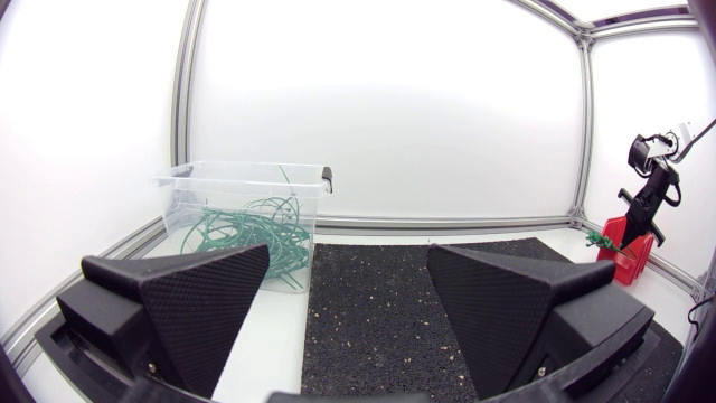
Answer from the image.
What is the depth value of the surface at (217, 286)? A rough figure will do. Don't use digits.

seven centimetres

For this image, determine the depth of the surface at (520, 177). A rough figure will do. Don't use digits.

sixty-six centimetres

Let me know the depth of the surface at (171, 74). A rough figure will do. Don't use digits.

forty-eight centimetres

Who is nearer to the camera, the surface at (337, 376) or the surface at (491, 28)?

the surface at (337, 376)

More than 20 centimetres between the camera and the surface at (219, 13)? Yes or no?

yes

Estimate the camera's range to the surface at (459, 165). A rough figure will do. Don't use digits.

sixty-four centimetres

